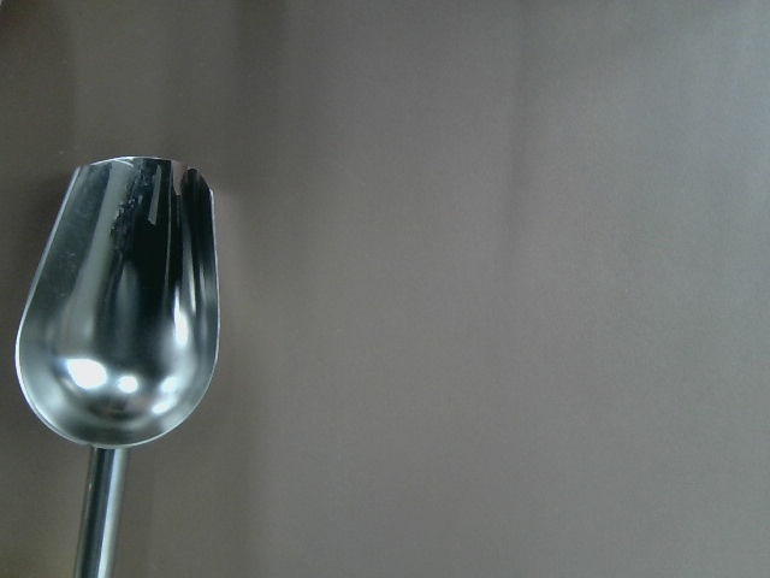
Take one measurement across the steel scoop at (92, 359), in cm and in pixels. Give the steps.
Actual span: about 9.5 cm
Edge pixels: (17, 338), (205, 391)
Apparent span = sqrt((205 - 17)^2 + (391 - 338)^2) = 195 px
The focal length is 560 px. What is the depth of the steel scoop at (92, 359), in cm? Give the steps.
Depth = focal length * actual span / apparent span = 560 * 9.5 / 195 = 27.3 cm
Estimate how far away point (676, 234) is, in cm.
33.2
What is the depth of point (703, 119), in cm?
32.3
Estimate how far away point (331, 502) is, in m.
0.34
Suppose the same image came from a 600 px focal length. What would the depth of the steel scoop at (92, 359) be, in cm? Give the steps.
Depth = focal length * actual span / apparent span = 600 * 9.5 / 195 = 29.2 cm
